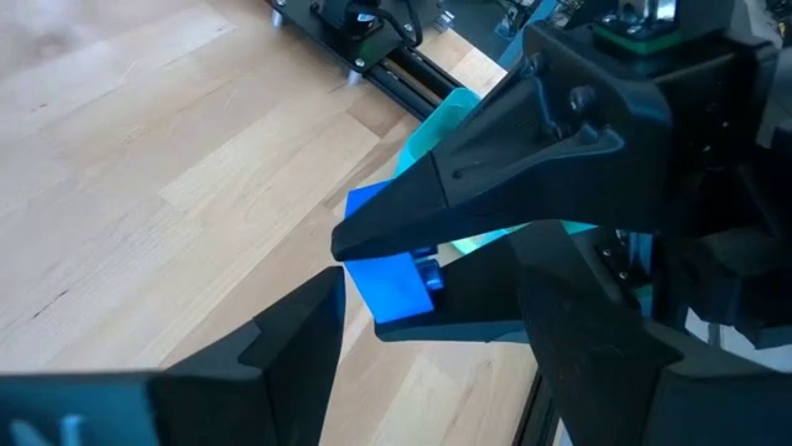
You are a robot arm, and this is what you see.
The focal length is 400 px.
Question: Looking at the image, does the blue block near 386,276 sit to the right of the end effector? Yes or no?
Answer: no

